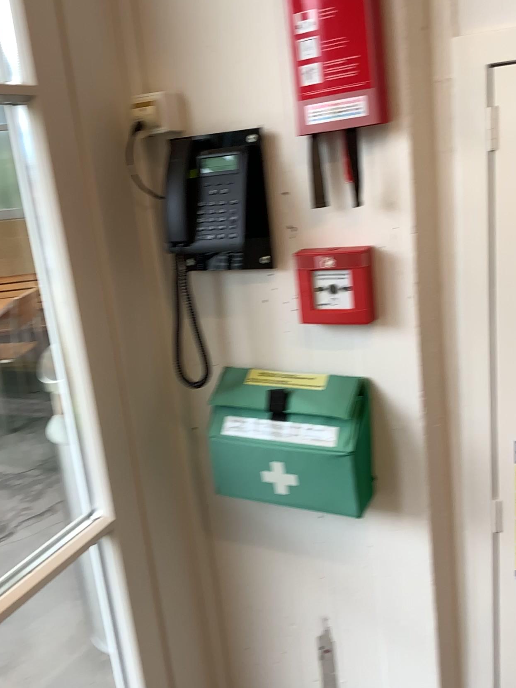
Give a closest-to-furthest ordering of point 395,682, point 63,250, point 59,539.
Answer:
point 63,250 → point 59,539 → point 395,682

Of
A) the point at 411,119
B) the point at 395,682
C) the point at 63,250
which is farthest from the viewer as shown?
the point at 395,682

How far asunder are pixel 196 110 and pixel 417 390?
25.7 inches

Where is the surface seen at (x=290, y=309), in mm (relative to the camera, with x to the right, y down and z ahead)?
(61, -65, 1246)

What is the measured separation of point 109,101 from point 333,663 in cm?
126

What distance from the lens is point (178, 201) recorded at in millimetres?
1173

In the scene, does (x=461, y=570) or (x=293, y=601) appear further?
(x=293, y=601)

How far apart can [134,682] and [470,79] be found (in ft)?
4.42

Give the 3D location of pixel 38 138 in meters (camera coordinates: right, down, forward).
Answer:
(-0.37, -0.34, 1.09)

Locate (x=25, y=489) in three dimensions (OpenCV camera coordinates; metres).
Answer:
(-0.61, 0.38, 1.76)

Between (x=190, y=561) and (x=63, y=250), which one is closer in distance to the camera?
(x=63, y=250)

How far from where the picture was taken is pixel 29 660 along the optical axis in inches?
79.6

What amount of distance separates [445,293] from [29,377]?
0.96m

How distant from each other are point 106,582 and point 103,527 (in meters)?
0.15

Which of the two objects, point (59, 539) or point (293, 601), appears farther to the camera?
point (293, 601)

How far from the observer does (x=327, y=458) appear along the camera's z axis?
1209 mm

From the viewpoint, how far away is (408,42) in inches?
40.9

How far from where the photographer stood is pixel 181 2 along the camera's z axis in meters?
1.17

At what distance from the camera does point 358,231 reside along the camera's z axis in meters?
1.15

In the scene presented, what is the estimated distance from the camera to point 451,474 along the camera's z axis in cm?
126

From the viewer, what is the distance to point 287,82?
112cm

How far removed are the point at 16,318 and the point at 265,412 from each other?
27.7 inches

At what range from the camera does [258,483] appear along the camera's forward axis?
4.30 feet
